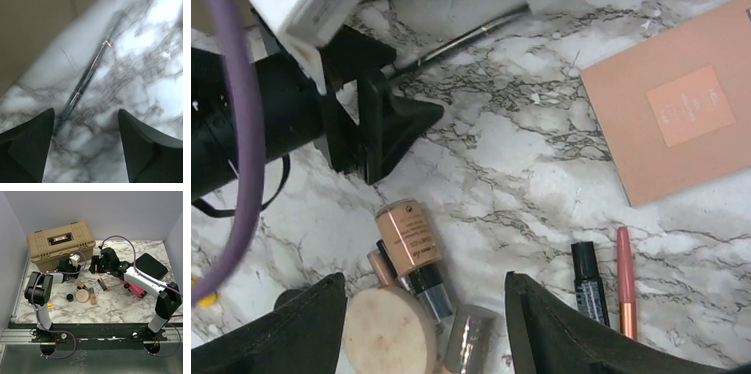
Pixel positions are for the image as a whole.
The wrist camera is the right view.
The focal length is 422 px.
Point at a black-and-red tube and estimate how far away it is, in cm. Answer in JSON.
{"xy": [588, 282], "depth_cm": 28.1}
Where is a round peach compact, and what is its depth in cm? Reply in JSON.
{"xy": [386, 339], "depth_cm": 33.1}
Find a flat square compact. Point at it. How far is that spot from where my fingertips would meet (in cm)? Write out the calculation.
Where the fingertips would meet: pixel (426, 285), depth: about 14.9 cm
Flat square compact: pixel (692, 103), depth: about 26.4 cm
Forward = object depth - fingertip depth = 26.4 - 14.9 = 11.5 cm
Right of the fingertips: about 16.4 cm
Down from the fingertips: about -9.9 cm
Straight-line distance = sqrt(forward^2 + right^2 + down^2) = sqrt(11.5^2 + 16.4^2 + (-9.9)^2) = 22.3 cm
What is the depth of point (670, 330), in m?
0.278
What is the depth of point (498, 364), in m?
0.321
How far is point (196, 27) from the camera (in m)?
0.412
